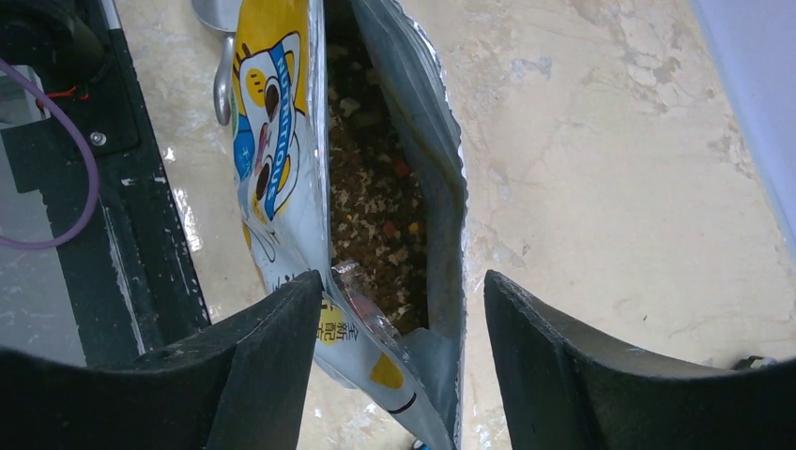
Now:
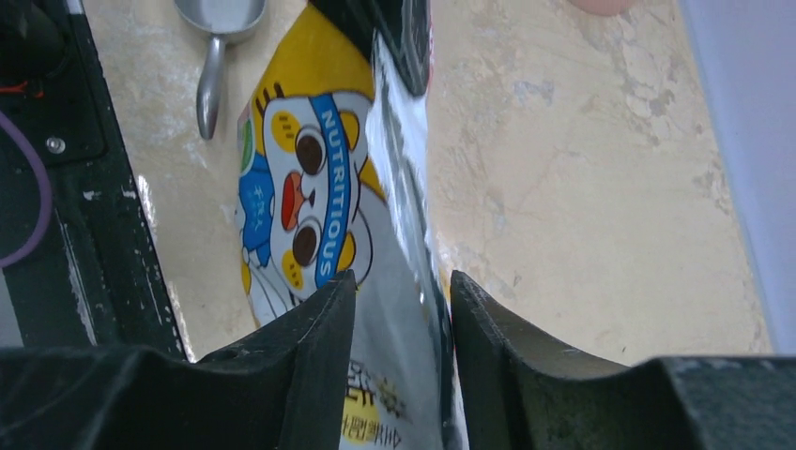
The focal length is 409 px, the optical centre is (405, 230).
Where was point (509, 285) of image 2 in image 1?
[518, 254]
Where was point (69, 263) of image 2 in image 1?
[110, 241]
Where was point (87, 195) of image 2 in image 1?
[125, 181]
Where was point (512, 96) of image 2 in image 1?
[510, 73]
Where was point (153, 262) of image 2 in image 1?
[181, 238]
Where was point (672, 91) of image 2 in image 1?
[677, 58]
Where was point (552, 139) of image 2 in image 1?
[553, 111]
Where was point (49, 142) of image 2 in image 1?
[92, 136]
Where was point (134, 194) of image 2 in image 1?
[164, 179]
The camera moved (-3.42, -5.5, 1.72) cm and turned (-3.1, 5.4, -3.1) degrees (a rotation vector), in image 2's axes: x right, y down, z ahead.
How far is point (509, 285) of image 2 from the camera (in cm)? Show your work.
Same point in image 1: (518, 254)
Lens distortion: small
Corrected for the turn = (518, 254) rotated by (3.1, -5.4, 3.1) degrees = (476, 236)
Parallax in y = 236 - 285 = -49 px
Pixels from centre = 236 - 230 = 6 px
Depth = (focal length × move down - pixels from centre × move ahead) / parallax = (409 × (-5.5) - 6 × 1.72) / (-49) = (-2249.5 - 10.32) / (-49) = -2259.82 / (-49) = 46.1 cm
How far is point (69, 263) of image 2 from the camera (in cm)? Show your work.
Same point in image 1: (110, 241)
Lens distortion: small
Corrected for the turn = (110, 241) rotated by (3.1, -5.4, 3.1) degrees = (47, 201)
Parallax in y = 201 - 263 = -62 px
Pixels from centre = 201 - 230 = -29 px
Depth = (focal length × move down - pixels from centre × move ahead) / parallax = (409 × (-5.5) - (-29) × 1.72) / (-62) = (-2249.5 - (-49.88)) / (-62) = -2199.62 / (-62) = 35.5 cm
